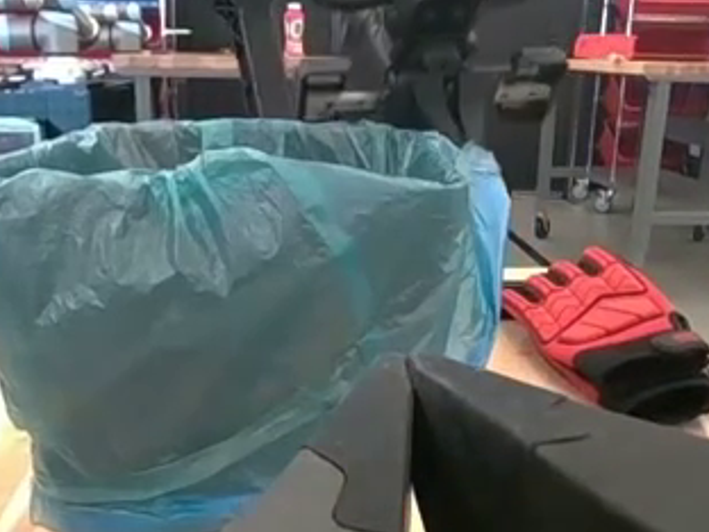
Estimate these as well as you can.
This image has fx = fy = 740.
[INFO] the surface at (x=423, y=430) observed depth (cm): 9
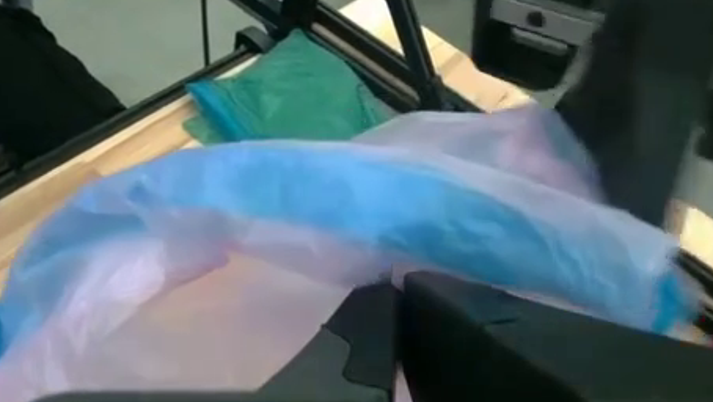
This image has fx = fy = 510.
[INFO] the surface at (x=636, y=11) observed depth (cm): 13
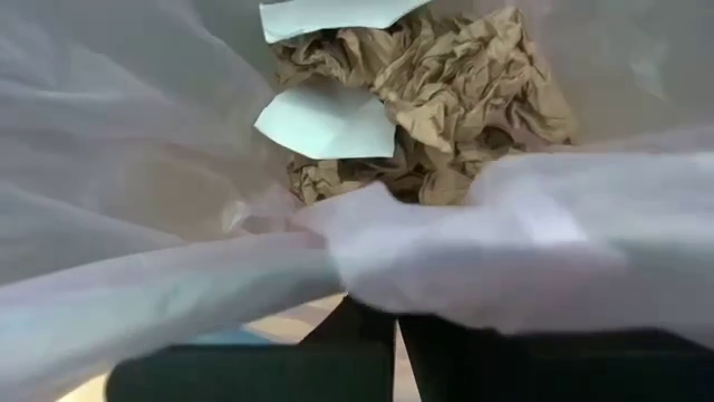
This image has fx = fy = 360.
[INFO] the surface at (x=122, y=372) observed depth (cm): 4
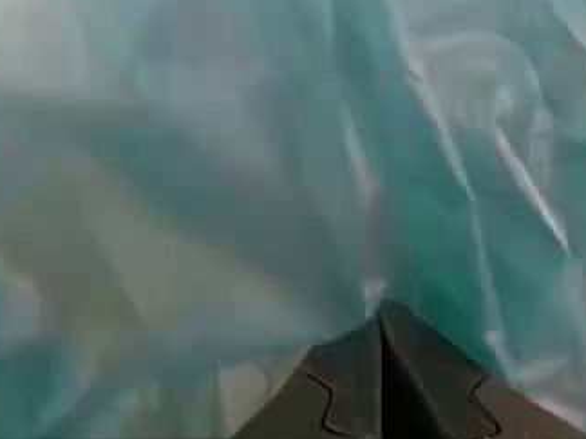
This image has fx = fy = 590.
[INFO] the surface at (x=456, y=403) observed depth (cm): 7
